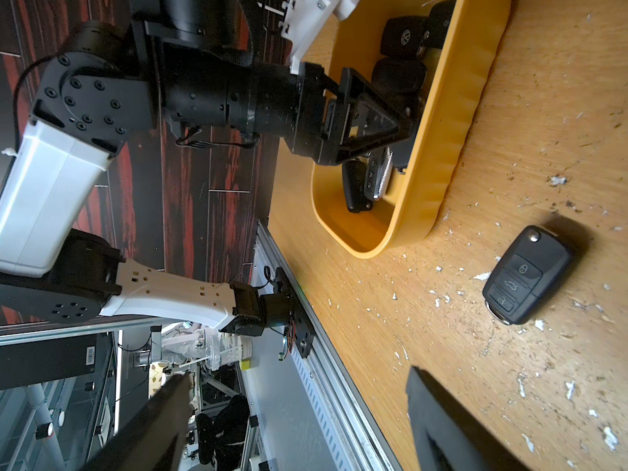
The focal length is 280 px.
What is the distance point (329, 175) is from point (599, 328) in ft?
0.861

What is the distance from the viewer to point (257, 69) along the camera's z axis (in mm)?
211

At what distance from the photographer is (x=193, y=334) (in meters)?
0.881

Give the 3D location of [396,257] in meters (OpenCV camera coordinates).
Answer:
(0.091, 0.023, 0.319)

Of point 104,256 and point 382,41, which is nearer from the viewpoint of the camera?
point 382,41

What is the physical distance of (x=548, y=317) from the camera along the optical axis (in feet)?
0.649

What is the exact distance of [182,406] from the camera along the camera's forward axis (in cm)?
9.4

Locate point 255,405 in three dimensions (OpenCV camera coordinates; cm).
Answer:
(-18.6, 49.1, 85.1)

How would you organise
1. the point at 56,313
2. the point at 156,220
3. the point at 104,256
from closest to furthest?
the point at 56,313 < the point at 104,256 < the point at 156,220

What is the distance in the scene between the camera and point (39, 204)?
21.7 centimetres

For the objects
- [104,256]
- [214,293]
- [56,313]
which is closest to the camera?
[56,313]

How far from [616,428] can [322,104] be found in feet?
0.848

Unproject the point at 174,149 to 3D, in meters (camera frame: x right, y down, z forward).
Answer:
(-0.338, -0.194, 0.634)

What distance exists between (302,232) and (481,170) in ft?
1.139

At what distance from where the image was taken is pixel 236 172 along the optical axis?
727 mm

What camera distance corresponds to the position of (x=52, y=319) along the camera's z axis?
0.300m

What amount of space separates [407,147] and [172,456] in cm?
27.6

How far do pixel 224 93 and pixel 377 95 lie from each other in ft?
0.389

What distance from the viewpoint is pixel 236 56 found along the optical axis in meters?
0.204

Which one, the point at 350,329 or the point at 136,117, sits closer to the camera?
the point at 136,117

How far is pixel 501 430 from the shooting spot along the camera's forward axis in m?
0.227

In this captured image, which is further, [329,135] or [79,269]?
[79,269]

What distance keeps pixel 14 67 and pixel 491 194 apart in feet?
2.527
